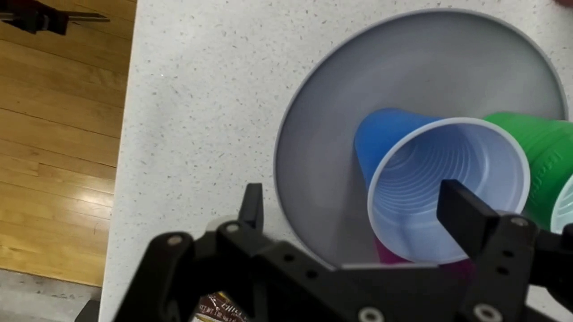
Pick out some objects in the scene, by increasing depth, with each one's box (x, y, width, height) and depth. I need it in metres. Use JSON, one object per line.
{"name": "green plastic cup", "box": [526, 135, 47, 98], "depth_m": 0.184}
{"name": "green plastic cup", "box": [485, 112, 88, 54], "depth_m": 0.210}
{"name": "gray round plate", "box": [274, 9, 293, 257], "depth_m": 0.276}

